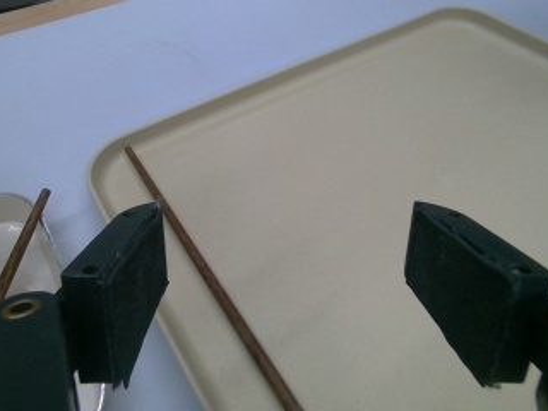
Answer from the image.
- Find the distance between point 213,214 and the camera.
- Roughly 21.6 cm from the viewpoint.
- i need the depth for the tray near 365,146
- Looks like 25.9 cm.
- Find the depth of the chopstick near 211,283.
- Roughly 18.5 cm from the viewpoint.
- I need to know which of point 446,225 and point 221,302 is farther from the camera.
- Point 221,302 is further.
- Distance of point 29,208 from the lens?
- It's about 19.5 cm away.
